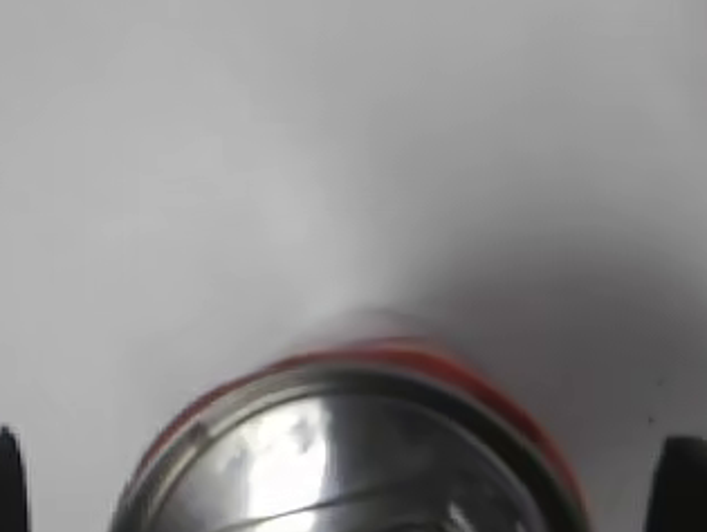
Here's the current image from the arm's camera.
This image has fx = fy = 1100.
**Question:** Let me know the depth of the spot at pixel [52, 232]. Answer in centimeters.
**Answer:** Roughly 24.4 cm from the viewpoint.

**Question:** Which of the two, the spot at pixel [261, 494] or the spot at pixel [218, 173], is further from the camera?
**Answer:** I'd go with the spot at pixel [218, 173].

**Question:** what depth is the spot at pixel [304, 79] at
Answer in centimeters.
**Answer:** Approximately 24.2 cm.

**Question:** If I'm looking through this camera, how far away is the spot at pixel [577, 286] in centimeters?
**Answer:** Its depth is about 23.6 cm.

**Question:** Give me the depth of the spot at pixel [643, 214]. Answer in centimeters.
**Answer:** I'd estimate 23.4 cm.

